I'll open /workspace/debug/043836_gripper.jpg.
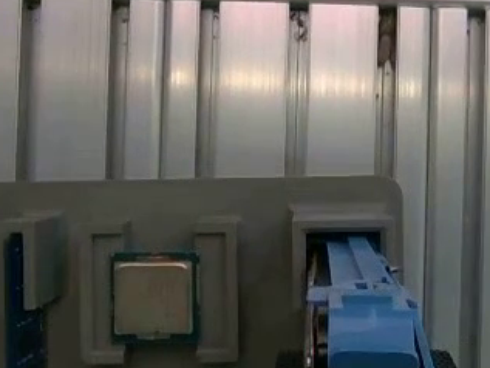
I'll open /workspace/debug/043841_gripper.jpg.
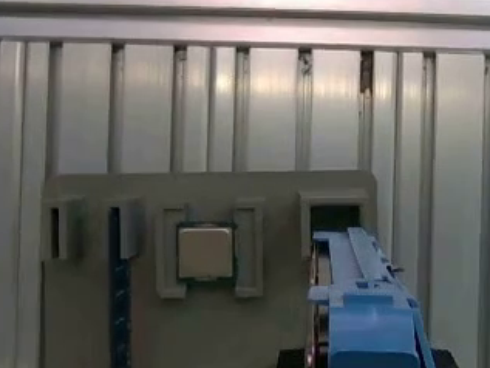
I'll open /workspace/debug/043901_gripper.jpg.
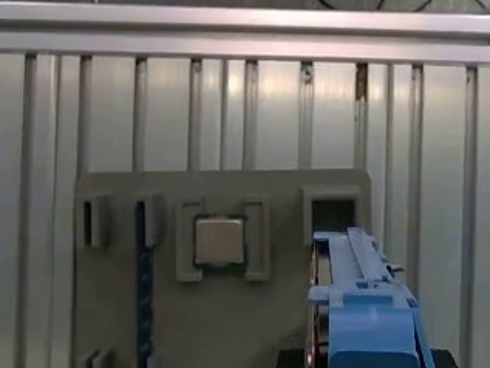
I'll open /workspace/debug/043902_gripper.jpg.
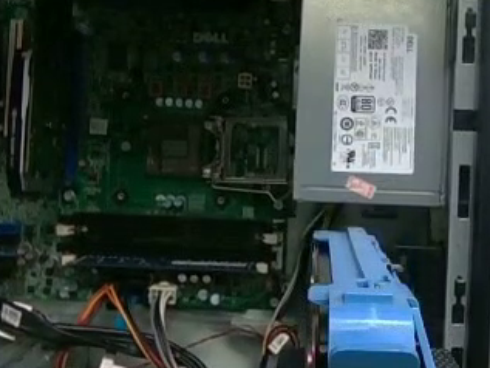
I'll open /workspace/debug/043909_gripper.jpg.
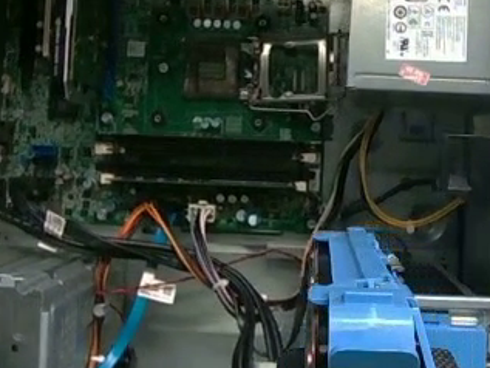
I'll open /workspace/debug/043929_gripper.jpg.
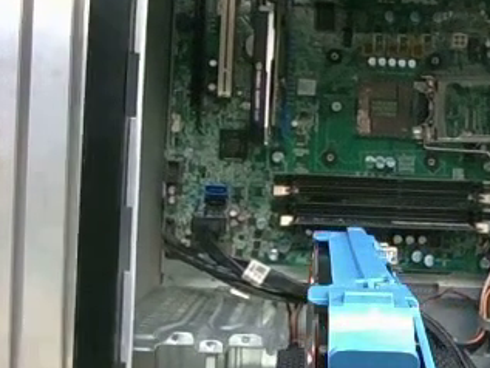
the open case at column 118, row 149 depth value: 30.5 cm
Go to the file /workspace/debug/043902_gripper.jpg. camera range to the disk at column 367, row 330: 12.7 cm
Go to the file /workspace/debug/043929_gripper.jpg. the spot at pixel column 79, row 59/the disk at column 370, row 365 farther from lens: the spot at pixel column 79, row 59
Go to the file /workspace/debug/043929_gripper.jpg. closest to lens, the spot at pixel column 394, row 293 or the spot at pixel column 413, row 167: the spot at pixel column 394, row 293
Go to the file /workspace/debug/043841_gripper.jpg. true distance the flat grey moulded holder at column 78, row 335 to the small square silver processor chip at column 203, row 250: 9.8 cm
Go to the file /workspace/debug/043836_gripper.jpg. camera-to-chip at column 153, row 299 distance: 26.1 cm
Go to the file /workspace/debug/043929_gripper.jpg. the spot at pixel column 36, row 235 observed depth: 49.4 cm
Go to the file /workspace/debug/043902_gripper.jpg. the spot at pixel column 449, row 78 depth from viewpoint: 30.3 cm
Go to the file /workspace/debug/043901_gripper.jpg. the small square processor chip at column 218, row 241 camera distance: 42.9 cm
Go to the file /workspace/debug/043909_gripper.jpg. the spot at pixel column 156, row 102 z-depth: 46.6 cm
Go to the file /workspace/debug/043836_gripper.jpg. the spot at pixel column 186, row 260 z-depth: 26.0 cm
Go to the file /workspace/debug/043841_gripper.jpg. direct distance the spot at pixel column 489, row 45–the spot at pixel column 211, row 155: 19.2 cm
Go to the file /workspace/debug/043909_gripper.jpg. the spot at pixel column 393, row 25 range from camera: 30.7 cm
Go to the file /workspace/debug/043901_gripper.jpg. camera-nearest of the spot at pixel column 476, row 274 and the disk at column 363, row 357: the disk at column 363, row 357
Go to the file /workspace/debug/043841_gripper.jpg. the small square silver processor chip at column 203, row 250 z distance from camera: 37.9 cm
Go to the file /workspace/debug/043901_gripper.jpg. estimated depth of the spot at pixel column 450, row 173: 43.1 cm
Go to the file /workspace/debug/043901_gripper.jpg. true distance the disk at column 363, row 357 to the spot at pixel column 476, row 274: 34.4 cm
